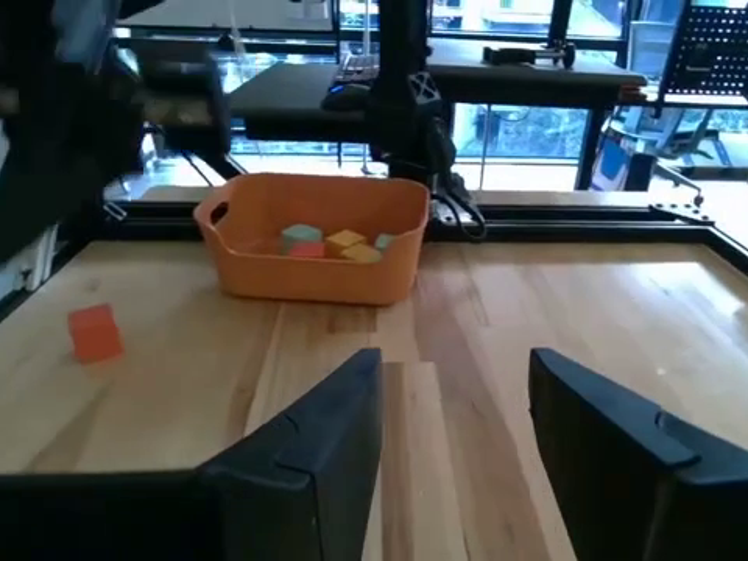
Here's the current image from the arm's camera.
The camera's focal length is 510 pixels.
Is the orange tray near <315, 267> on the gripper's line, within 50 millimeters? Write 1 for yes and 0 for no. 0
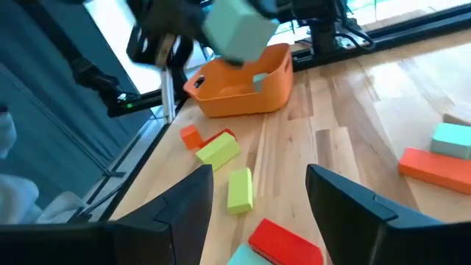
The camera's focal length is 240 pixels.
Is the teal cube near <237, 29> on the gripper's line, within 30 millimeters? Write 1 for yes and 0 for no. 0
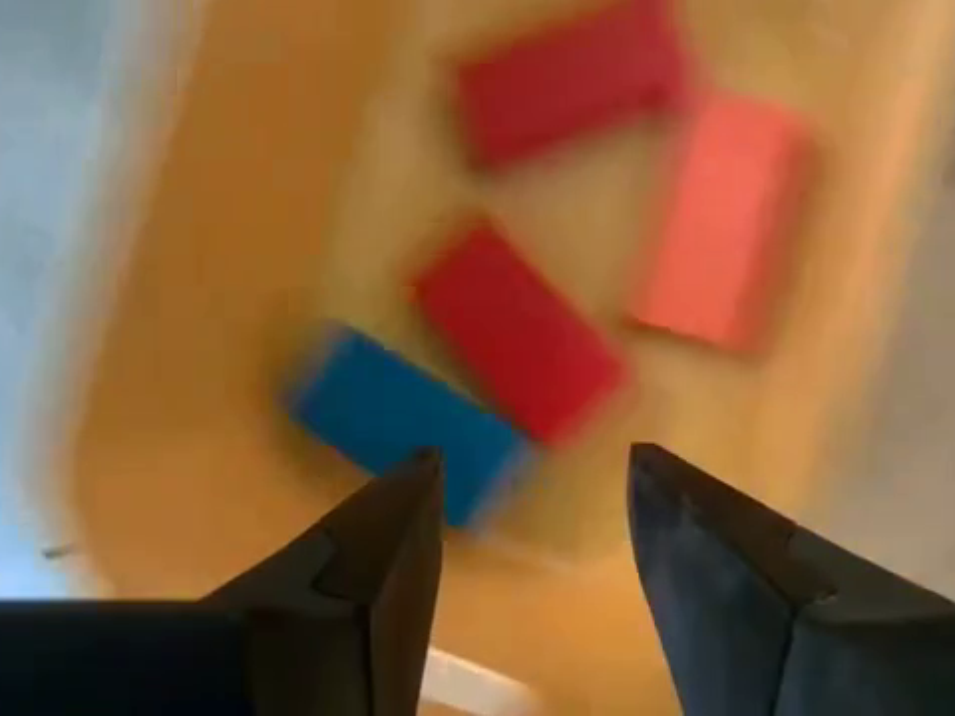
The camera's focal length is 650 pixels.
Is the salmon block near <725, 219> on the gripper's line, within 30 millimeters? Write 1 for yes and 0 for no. 0
